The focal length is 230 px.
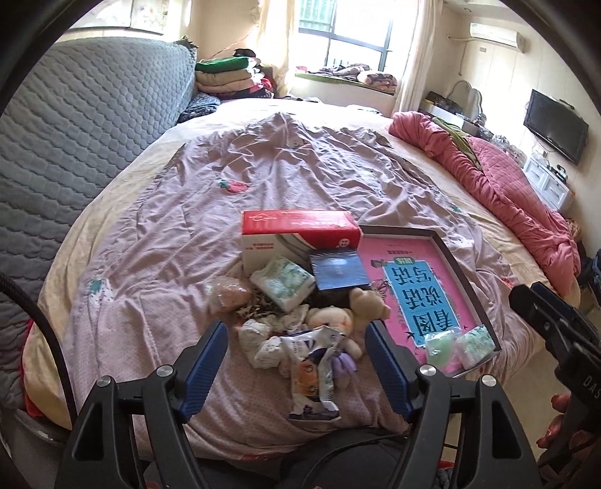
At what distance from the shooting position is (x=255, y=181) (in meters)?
0.558

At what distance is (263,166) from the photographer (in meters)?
0.606

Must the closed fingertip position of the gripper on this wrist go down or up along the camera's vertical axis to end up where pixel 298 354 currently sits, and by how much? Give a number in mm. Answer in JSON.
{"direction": "down", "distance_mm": 59}

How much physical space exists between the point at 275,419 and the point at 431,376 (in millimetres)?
216

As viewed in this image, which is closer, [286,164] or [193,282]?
[193,282]

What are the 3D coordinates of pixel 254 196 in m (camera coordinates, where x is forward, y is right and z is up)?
(0.512, -0.101, 0.153)

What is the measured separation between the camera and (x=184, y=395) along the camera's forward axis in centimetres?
6.4

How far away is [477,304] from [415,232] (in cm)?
20.4

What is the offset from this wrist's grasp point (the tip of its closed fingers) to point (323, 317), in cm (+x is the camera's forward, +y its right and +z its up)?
(13.5, 3.0, -2.9)

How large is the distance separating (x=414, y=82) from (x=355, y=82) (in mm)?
796

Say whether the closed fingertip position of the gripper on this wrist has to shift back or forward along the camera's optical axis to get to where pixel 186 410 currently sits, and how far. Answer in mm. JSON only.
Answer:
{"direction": "back", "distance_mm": 70}

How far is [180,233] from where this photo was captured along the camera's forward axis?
0.396 metres

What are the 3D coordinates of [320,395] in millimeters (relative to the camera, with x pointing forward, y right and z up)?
(217, 24, -142)

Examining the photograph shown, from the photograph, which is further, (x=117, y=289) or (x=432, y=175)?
(x=432, y=175)

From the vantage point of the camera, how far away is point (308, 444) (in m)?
0.214

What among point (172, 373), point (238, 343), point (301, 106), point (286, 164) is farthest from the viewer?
point (301, 106)

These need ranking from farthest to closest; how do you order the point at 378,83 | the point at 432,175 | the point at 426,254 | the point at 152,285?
the point at 378,83
the point at 432,175
the point at 426,254
the point at 152,285

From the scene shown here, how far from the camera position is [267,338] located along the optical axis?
257 millimetres

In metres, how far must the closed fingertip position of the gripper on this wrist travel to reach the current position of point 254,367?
0.149

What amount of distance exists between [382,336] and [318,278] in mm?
201

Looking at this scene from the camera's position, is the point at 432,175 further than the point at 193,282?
Yes

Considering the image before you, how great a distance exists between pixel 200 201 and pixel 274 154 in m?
0.298

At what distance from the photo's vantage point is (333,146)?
78.0 centimetres

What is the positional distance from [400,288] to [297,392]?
24.7cm

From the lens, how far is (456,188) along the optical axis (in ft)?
2.494

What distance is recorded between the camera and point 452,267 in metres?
0.402

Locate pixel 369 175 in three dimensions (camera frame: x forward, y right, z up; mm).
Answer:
(657, 221, 272)
